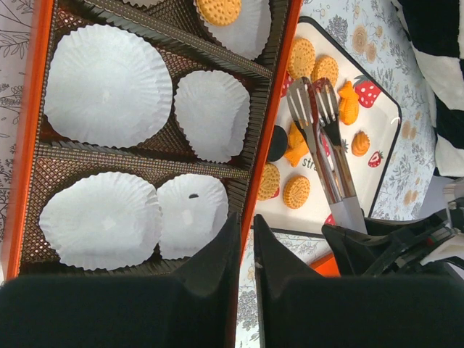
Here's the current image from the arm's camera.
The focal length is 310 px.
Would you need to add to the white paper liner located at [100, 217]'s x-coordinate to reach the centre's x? yes
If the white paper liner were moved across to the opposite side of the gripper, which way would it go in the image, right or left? right
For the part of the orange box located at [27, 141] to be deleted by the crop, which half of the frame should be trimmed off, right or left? left
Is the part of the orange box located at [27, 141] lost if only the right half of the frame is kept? yes
